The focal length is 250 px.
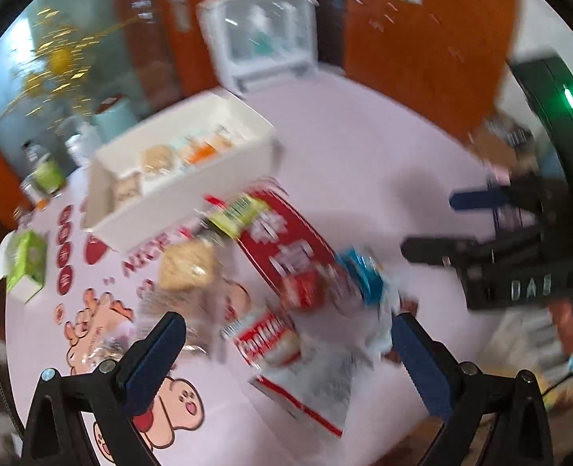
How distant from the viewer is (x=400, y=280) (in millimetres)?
291

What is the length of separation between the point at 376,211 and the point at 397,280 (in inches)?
4.39

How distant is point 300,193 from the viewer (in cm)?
38.0

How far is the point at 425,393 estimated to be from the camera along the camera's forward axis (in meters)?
0.067

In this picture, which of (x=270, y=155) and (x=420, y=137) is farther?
(x=420, y=137)

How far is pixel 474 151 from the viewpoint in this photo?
1.318 meters

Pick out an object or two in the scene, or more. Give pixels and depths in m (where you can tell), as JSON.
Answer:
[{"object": "beige cracker pack", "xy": [187, 266], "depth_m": 0.282}, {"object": "white bin", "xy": [179, 173]}, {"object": "blue-wrapped snack", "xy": [362, 274], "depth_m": 0.274}, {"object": "pink cloth", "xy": [368, 153], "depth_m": 0.428}, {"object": "white clear-fronted container", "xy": [264, 33]}, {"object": "yellow-green packet", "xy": [239, 214], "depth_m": 0.340}]

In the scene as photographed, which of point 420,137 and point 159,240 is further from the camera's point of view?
point 420,137

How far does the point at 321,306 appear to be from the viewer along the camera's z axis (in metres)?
0.281

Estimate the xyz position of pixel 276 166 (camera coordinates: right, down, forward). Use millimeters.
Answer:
(-18, -116, 420)

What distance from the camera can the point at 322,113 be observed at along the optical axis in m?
0.515

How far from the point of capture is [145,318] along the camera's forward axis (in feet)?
0.768

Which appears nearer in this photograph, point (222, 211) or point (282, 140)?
point (222, 211)

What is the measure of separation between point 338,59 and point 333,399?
292.1 cm

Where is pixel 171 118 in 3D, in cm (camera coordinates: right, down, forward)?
(-24.1, -24.3, 43.8)

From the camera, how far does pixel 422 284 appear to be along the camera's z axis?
0.935 feet

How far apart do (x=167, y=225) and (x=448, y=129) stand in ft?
6.451

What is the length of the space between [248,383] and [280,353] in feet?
0.170
